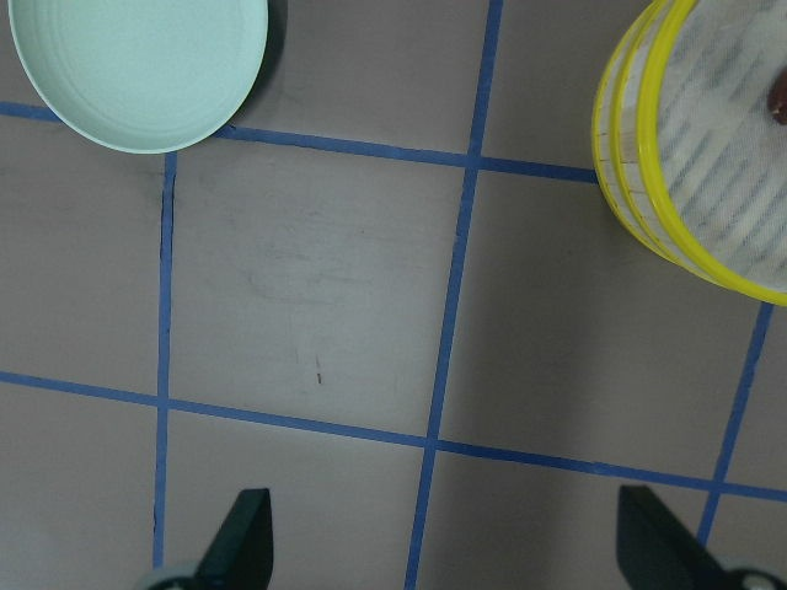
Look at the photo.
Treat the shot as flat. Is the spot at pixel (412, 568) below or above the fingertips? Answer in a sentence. In the shot, the spot at pixel (412, 568) is below the fingertips.
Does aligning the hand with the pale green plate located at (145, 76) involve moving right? No
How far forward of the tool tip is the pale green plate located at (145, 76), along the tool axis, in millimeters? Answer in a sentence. Moving straight along its axis, the tool tip reaches the level of the pale green plate located at (145, 76) after 307 millimeters.
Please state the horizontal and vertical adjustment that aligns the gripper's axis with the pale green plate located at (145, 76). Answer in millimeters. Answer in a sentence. The in-plane displacement from the gripper axis to the pale green plate located at (145, 76) amounts to 210 millimeters to the left and 199 millimeters up.
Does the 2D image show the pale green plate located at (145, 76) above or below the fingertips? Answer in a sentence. In the 2D image, the pale green plate located at (145, 76) is above the fingertips.
